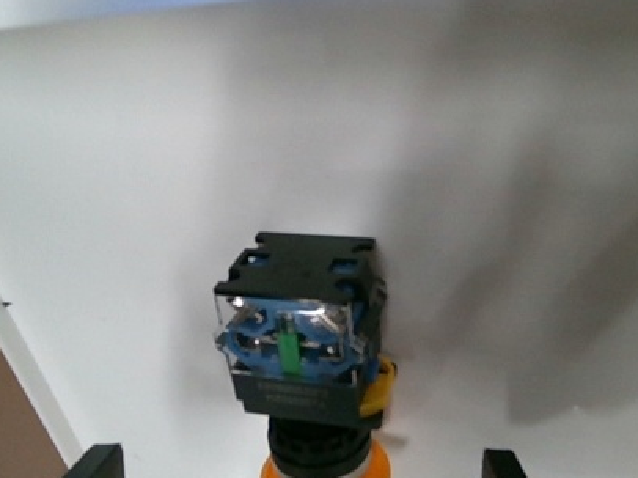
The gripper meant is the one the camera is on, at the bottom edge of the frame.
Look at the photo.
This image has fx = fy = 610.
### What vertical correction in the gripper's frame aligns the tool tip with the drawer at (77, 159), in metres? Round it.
It's 0.08 metres up.

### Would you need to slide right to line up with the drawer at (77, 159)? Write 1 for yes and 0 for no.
0

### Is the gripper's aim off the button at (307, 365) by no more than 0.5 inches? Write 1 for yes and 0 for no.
0

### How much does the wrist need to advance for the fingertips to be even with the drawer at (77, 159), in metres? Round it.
Approximately 0.03 metres.

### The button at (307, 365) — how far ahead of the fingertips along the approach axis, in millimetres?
Something like 6 millimetres.

